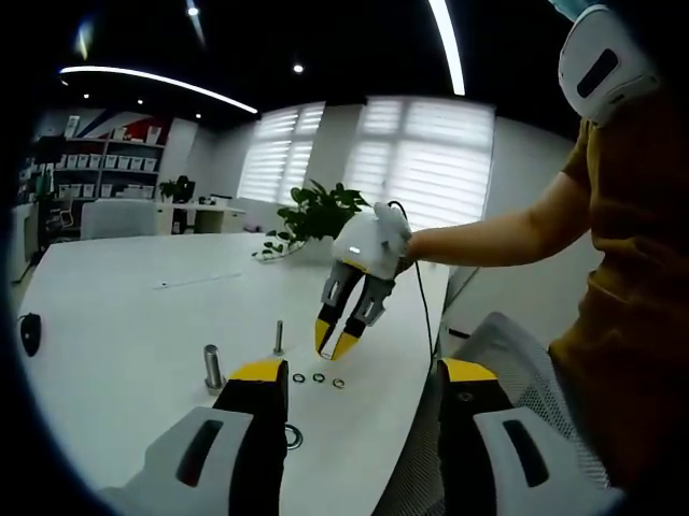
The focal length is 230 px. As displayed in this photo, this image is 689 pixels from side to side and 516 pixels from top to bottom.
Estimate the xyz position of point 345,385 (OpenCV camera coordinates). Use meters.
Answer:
(-0.016, 0.179, 0.301)

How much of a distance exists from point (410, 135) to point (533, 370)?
2.76m

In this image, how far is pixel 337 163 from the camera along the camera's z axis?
2.80 m

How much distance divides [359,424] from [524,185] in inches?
101.79

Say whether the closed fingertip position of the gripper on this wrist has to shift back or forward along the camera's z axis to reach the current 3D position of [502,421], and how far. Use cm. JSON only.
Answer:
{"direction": "back", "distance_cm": 6.7}

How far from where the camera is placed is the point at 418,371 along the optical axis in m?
0.37

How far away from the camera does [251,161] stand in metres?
3.60

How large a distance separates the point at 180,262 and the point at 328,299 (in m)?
0.59

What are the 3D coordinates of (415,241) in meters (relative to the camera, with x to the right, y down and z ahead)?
(0.082, -0.031, 0.309)

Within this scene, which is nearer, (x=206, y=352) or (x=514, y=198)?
(x=206, y=352)

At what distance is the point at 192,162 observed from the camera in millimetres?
3752

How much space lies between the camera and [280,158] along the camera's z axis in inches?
129.44

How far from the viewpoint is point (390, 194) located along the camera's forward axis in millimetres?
2532

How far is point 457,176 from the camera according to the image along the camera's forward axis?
2.19 meters

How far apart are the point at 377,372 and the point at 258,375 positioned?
306mm

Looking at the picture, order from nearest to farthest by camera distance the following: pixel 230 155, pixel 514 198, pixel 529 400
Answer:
pixel 529 400
pixel 514 198
pixel 230 155

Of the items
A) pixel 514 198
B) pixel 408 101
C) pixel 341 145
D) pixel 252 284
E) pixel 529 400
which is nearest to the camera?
pixel 529 400

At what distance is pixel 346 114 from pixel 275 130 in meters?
1.45

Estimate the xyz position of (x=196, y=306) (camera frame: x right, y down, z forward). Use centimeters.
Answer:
(-32.7, 8.9, 38.1)

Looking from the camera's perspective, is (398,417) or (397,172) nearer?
(398,417)

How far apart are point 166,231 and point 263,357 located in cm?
246.1

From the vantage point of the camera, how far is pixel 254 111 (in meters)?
3.29

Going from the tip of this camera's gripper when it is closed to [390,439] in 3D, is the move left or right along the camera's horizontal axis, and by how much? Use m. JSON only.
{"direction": "right", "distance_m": 0.038}

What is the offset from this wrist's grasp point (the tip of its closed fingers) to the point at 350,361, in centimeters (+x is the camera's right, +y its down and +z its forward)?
(-1.2, 10.9, 24.8)

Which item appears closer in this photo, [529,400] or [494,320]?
[529,400]

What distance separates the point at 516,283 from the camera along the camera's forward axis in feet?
6.18

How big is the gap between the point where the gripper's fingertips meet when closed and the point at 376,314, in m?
0.16
